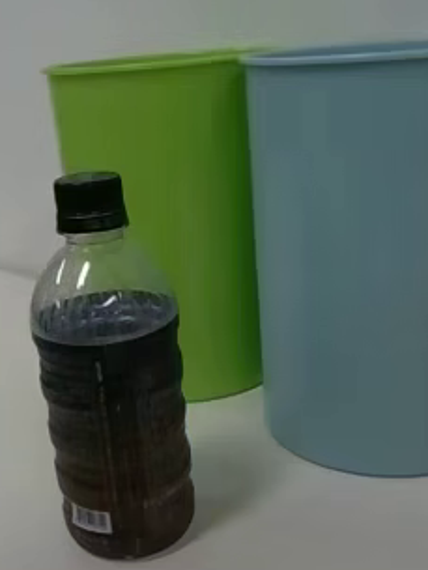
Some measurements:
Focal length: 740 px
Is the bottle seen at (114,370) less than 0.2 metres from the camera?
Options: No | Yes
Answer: No
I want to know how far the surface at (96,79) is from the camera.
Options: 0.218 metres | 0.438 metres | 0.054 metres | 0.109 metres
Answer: 0.438 metres
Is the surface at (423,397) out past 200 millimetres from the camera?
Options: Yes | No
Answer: Yes
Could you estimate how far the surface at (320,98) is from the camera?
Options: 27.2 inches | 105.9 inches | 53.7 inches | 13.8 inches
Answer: 13.8 inches
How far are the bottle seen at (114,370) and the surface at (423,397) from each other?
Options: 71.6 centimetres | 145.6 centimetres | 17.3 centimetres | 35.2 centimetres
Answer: 17.3 centimetres
